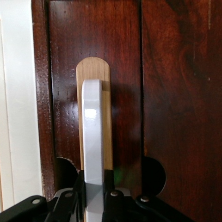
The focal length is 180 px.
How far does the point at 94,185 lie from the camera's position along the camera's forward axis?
5.17 inches

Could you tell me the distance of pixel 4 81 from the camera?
0.16 meters

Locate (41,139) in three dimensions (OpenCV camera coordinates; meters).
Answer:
(-0.064, 0.026, 0.163)

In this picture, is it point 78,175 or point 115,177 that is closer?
point 78,175

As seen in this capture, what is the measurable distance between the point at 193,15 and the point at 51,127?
154 mm

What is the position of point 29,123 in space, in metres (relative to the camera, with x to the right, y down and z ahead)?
(-0.075, 0.011, 0.162)

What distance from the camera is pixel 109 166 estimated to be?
0.503 feet

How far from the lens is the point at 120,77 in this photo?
0.509ft

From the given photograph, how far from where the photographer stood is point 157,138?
16.0 cm

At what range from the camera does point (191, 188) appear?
0.17m

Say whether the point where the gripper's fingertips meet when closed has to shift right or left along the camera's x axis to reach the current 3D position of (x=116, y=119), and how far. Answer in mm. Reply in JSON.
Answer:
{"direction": "right", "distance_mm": 20}

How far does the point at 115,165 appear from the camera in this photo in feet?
0.54

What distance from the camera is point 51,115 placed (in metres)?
0.16

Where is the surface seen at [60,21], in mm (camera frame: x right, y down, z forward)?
(-44, -76, 152)

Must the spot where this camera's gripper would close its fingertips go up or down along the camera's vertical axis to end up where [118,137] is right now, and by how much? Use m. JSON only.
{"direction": "up", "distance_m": 0.031}

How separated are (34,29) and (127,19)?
79mm

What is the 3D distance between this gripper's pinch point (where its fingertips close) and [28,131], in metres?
0.07

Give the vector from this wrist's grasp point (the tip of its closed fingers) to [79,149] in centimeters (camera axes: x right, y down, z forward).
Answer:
(-1.4, -2.0, 0.1)

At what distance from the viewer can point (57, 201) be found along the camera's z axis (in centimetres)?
10.8

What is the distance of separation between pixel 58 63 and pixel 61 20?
0.04m

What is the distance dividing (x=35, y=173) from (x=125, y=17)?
0.529 ft

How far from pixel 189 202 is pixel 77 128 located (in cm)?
12.5
